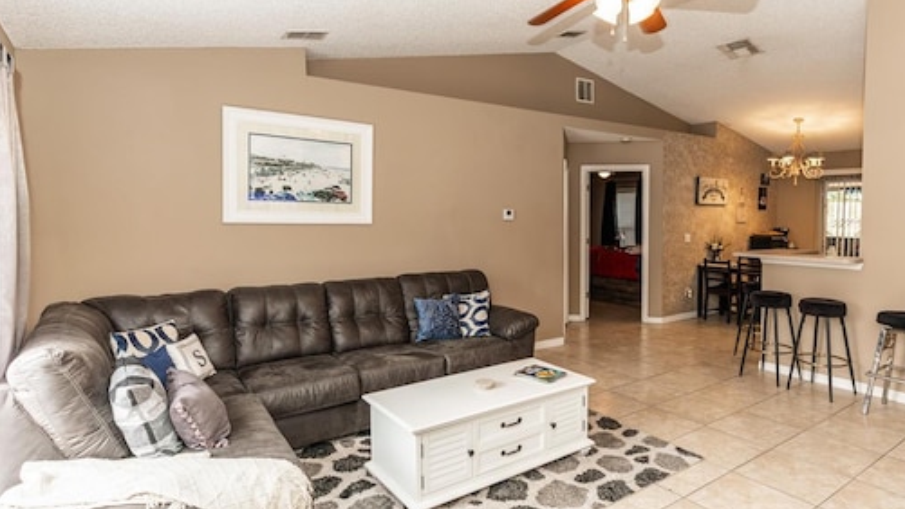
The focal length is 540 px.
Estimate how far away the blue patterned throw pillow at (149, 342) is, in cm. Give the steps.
Edges: (110, 348), (180, 334)
Actual size ≈ 41.1 cm
Size in pixels = √((180 − 110)² + (348 − 334)²) = 71 px
Distance = focal length × actual size ÷ size in pixels = 540 × 41.1 ÷ 71 = 312.6 cm
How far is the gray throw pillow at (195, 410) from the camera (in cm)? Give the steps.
Edges: (190, 373), (190, 449)
Actual size ≈ 33.1 cm
Size in pixels = 449 − 373 = 76 px
Distance = focal length × actual size ÷ size in pixels = 540 × 33.1 ÷ 76 = 235.2 cm
